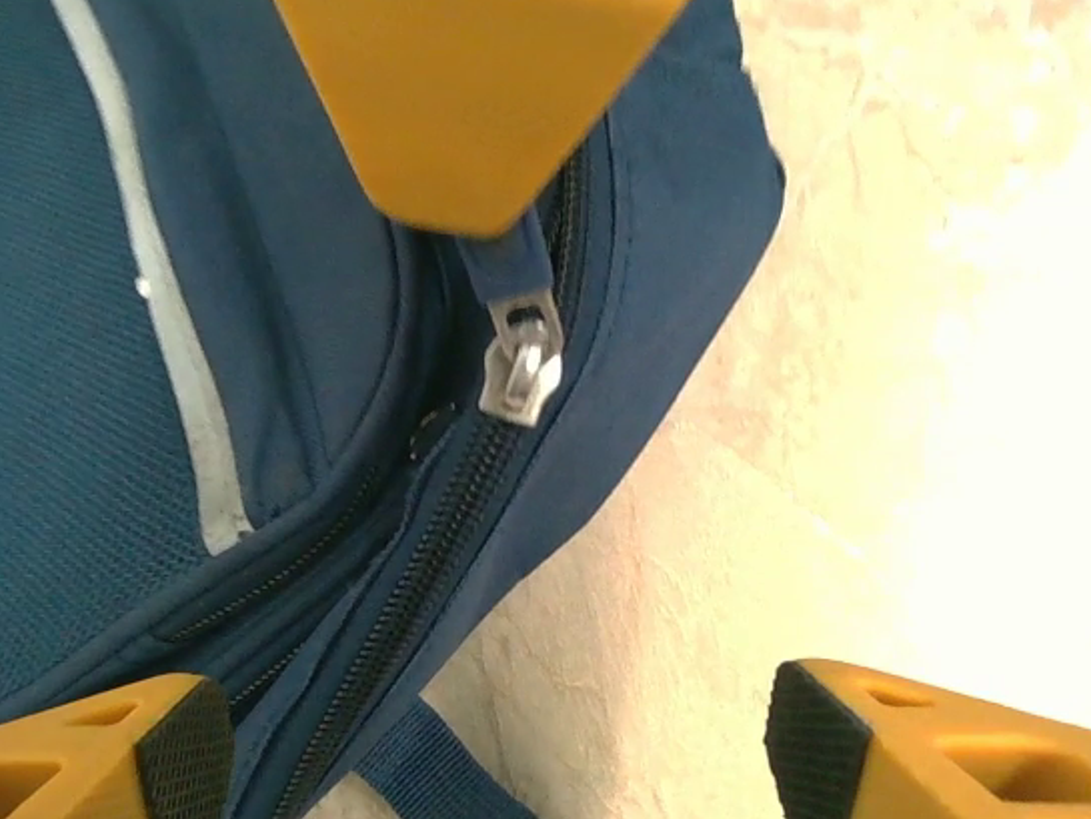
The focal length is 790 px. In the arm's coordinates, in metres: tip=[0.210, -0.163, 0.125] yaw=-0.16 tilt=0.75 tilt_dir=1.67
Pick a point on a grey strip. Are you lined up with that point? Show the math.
Grey strip: pixel (223, 519)
Spot straight below the gripper: (605, 664)
Offset right in the picture ~ -0.057 m
Offset up in the picture ~ 0.028 m
Picture right, in the arm's axes = (cos(yaw), sin(yaw)) = (cos(-0.16), sin(-0.16)) = (0.987, -0.159)
Picture up, in the arm's axes = (-sin(yaw), cos(yaw)) = (0.159, 0.987)
Move = offset right * picture right + offset up * picture up = -0.057 * (0.987, -0.159) + 0.028 * (0.159, 0.987) = (-0.052, 0.037) m
New position = tip + move = (0.210, -0.163) + (-0.052, 0.037) = (0.158, -0.126) m
Distance to move = sqrt((-0.052)**2 + 0.037**2) = 0.064 m
Lined up (within 0.02 m)? 0.064 >= 0.02, so no
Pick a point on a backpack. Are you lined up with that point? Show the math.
Backpack: pixel (205, 417)
Spot straight below the gripper: (605, 664)
Offset right in the picture ~ -0.062 m
Offset up in the picture ~ 0.047 m
Picture right, in the arm's axes = (cos(yaw), sin(yaw)) = (cos(-0.16), sin(-0.16)) = (0.987, -0.159)
Picture up, in the arm's axes = (-sin(yaw), cos(yaw)) = (0.159, 0.987)
Move = offset right * picture right + offset up * picture up = -0.062 * (0.987, -0.159) + 0.047 * (0.159, 0.987) = (-0.054, 0.056) m
New position = tip + move = (0.210, -0.163) + (-0.054, 0.056) = (0.156, -0.107) m
Distance to move = sqrt((-0.054)**2 + 0.056**2) = 0.078 m
Lined up (within 0.02 m)? 0.078 >= 0.02, so no
